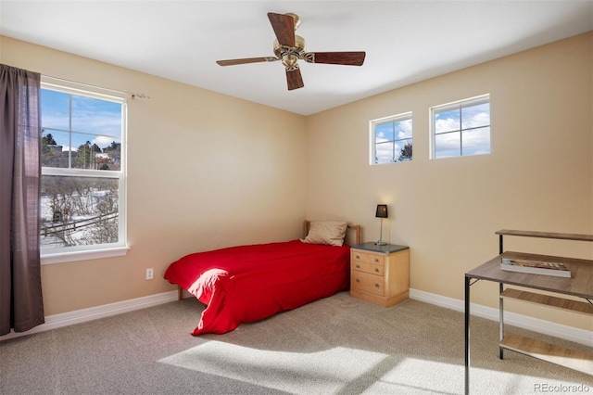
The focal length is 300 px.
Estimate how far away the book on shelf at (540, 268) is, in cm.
163.4
